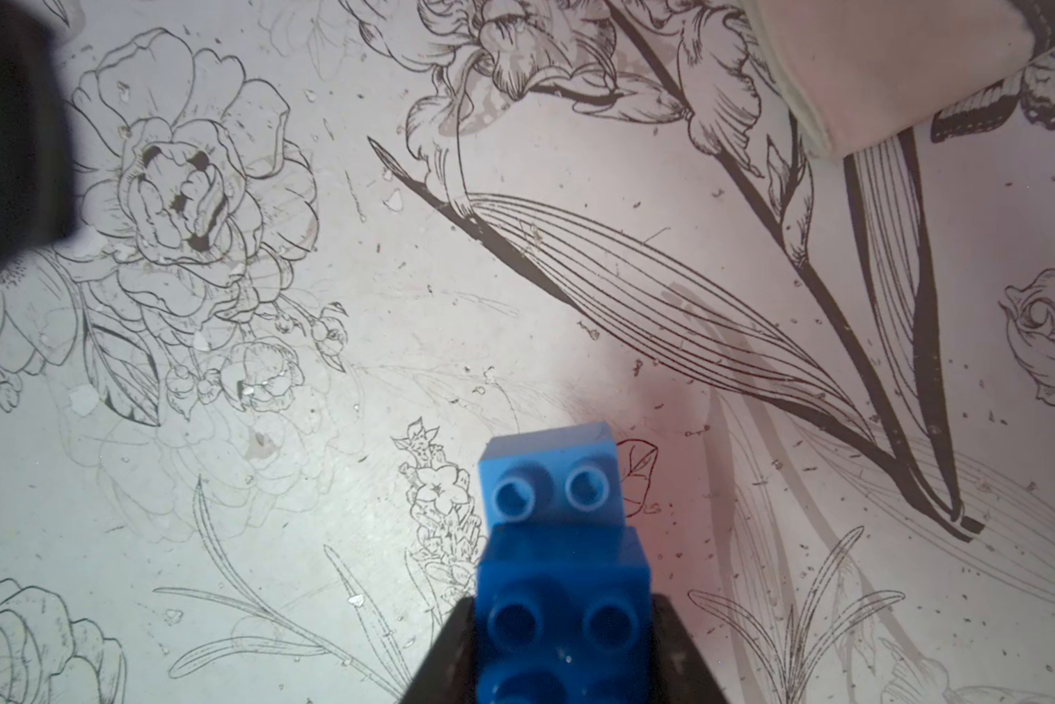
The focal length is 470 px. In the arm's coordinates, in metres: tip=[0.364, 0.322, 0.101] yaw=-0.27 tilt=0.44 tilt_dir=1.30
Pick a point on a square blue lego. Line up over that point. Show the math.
Square blue lego: at (547, 474)
Going straight down, the gripper lands at: (565, 623)
Gap right in the image ≈ -0.004 m
Gap up in the image ≈ 0.027 m
Image right, in the arm's axes = (cos(yaw), sin(yaw)) = (cos(-0.27), sin(-0.27)) = (0.964, -0.267)
Image up, in the arm's axes = (-sin(yaw), cos(yaw)) = (0.267, 0.964)
Move = gap right × image right + gap up × image up = -0.004 × (0.964, -0.267) + 0.027 × (0.267, 0.964) = (0.003, 0.027) m
Target = tip + move = (0.364, 0.322) + (0.003, 0.027) = (0.367, 0.349) m
Length of the move = √(0.003² + 0.027²) = 0.027 m
Already lined up (within 0.02 m)? 0.027 ≥ 0.02, so no
